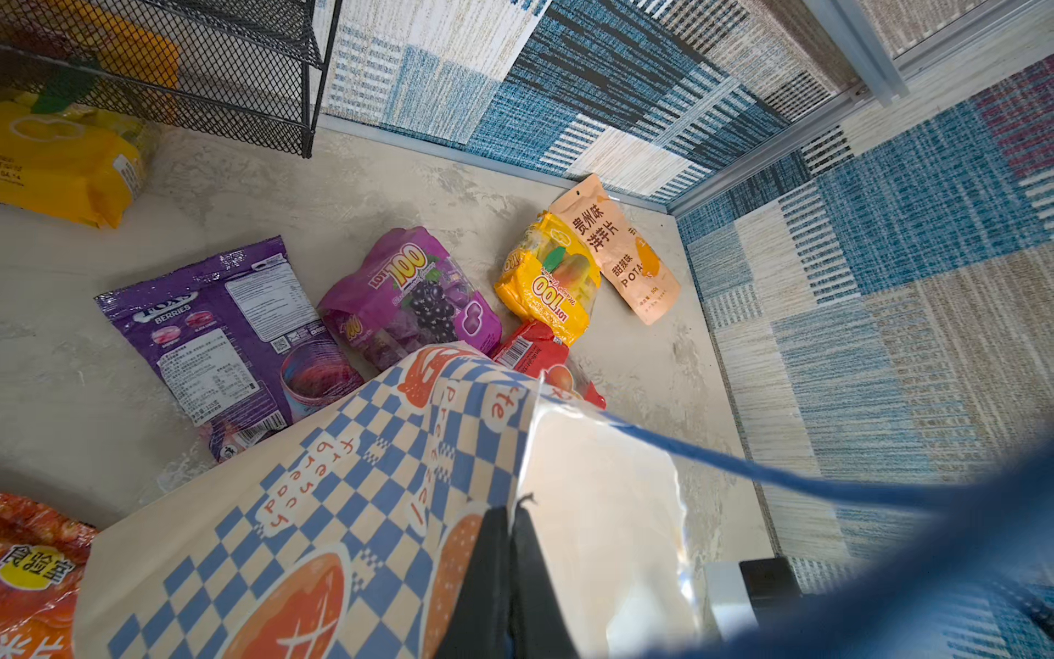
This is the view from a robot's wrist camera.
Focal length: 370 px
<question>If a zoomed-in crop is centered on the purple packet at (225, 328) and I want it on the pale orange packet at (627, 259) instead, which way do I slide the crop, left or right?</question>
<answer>Right</answer>
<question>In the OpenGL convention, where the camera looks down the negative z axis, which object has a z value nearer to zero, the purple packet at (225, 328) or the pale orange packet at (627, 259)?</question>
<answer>The purple packet</answer>
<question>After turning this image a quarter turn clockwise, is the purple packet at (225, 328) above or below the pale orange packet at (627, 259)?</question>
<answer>Above</answer>
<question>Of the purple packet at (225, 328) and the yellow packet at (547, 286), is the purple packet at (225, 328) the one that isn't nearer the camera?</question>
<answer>No</answer>
